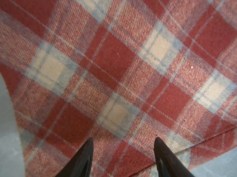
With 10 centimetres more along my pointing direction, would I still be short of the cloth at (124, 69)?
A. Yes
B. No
B. No
